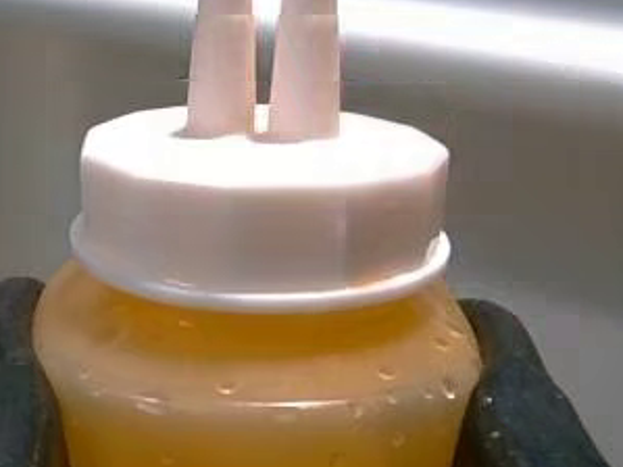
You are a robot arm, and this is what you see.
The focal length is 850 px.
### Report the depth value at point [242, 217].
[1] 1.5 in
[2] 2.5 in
2

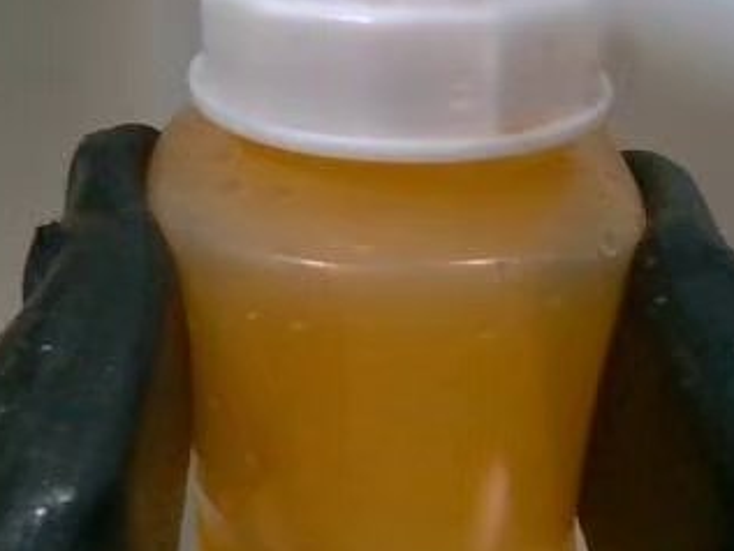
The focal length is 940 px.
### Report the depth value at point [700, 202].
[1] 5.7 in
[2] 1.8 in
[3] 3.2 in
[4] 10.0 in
3

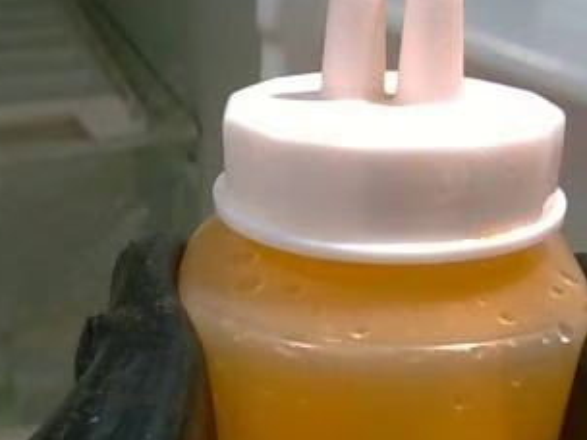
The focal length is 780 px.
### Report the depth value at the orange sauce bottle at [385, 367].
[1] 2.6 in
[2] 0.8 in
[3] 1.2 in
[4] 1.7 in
1

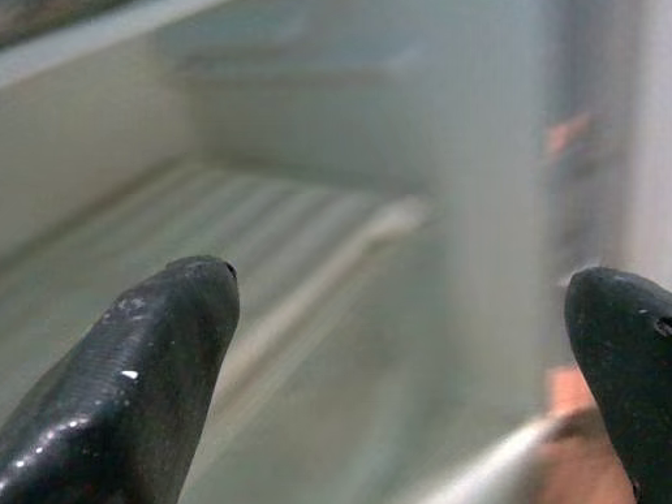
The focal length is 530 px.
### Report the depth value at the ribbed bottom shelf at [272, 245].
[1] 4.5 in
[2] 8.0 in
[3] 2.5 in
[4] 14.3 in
4

